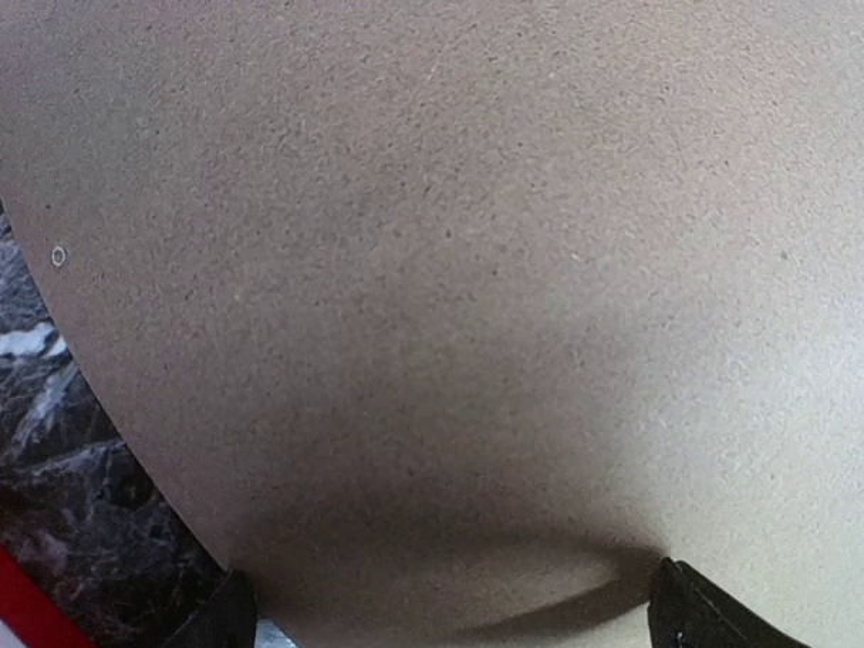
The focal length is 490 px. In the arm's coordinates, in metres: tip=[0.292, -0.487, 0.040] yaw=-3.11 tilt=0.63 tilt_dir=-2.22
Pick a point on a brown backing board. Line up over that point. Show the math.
Brown backing board: pixel (472, 306)
Where the gripper would land: (448, 596)
Offset right in the picture: about 0.000 m
Offset up in the picture: about 0.059 m
Picture right, in the arm's axes = (cos(yaw), sin(yaw)) = (cos(-3.11), sin(-3.11)) = (-1.000, -0.032)
Picture up, in the arm's axes = (-sin(yaw), cos(yaw)) = (0.032, -1.000)
Move = offset right * picture right + offset up * picture up = 0.000 * (-1.000, -0.032) + 0.059 * (0.032, -1.000) = (0.002, -0.059) m
Goal = tip + move = (0.292, -0.487) + (0.002, -0.059) = (0.294, -0.546) m
Length of the move = sqrt(0.002^2 + (-0.059)^2) = 0.059 m
Lined up already (within 0.02 m)? 0.059 >= 0.02, so no
